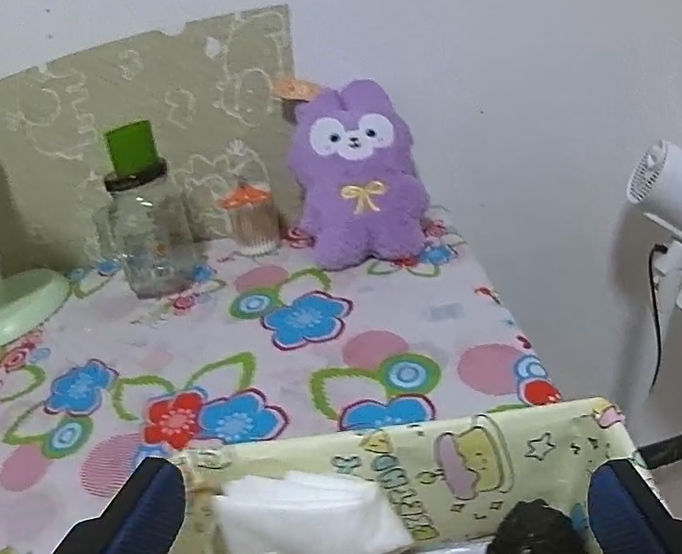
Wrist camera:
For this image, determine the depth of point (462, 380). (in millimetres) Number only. 391
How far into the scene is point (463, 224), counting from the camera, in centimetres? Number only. 73.5
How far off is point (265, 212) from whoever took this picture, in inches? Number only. 24.4
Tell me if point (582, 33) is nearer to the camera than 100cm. Yep.
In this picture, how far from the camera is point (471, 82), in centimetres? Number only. 64.7
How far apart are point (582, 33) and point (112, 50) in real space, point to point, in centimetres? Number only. 60.2
